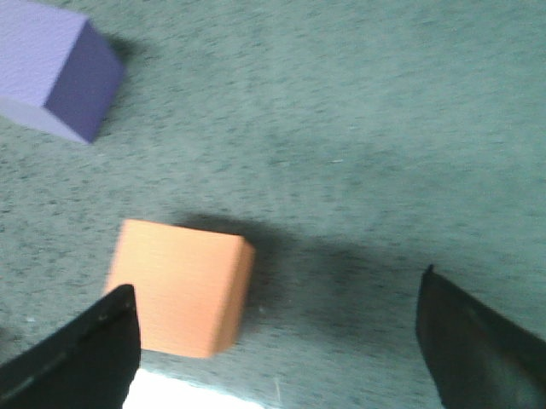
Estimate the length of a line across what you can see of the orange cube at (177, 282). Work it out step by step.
Physical size ≈ 5.9 cm
Opposite edges: (165, 352), (187, 228)
Size in pixels = √((187 - 165)² + (352 - 228)²) = 126 px
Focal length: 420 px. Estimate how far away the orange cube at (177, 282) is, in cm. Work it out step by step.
Depth = focal length × physical size / size in pixels = 420 × 5.9 / 126 = 19.7 cm
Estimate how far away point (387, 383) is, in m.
0.24
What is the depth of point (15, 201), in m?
0.28
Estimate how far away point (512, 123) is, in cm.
27.8
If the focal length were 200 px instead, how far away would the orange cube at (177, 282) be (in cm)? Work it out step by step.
Depth = focal length × physical size / size in pixels = 200 × 5.9 / 126 = 9.4 cm
